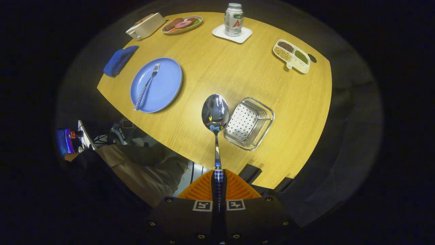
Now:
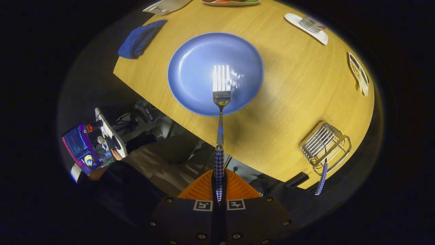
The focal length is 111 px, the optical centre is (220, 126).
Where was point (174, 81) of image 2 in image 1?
[132, 92]
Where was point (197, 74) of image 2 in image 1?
[146, 86]
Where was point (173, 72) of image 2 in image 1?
[133, 86]
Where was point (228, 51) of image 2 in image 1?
[164, 70]
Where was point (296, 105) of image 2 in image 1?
hidden
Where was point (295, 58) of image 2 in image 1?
[209, 62]
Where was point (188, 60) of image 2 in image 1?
[142, 78]
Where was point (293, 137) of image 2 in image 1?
hidden
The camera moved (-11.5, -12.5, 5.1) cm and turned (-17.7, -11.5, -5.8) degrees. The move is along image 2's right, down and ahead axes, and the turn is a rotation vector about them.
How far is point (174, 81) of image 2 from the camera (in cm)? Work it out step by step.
Same point in image 1: (132, 92)
Lens distortion: too large to triangulate
Depth by eye ≈ 20.4 cm
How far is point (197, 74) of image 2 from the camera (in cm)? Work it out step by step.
Same point in image 1: (146, 86)
Lens distortion: too large to triangulate
Depth by eye ≈ 20.4 cm
